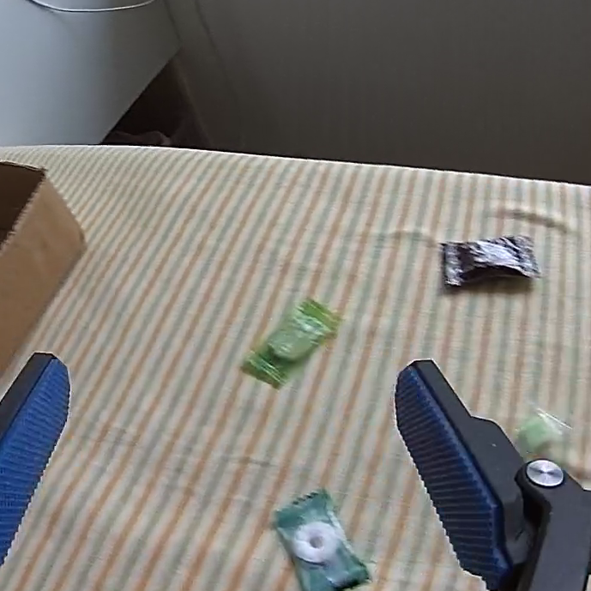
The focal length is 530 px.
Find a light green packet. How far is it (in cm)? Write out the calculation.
Pixel: (292, 340)
Edges: (256, 379), (326, 307)
Size in the image = √((326 - 256)² + (379 - 307)²) = 100 px
Physical size ≈ 5.2 cm
Depth = focal length × physical size / size in the image = 530 × 5.2 / 100 = 27.6 cm
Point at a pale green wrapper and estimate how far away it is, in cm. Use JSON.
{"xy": [540, 429], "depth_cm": 18.4}
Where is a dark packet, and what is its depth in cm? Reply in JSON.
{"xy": [488, 262], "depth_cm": 25.0}
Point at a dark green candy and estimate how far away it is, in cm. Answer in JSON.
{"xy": [317, 545], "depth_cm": 18.6}
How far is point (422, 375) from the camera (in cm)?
9.9
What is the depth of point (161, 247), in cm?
33.7
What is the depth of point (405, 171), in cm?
32.4
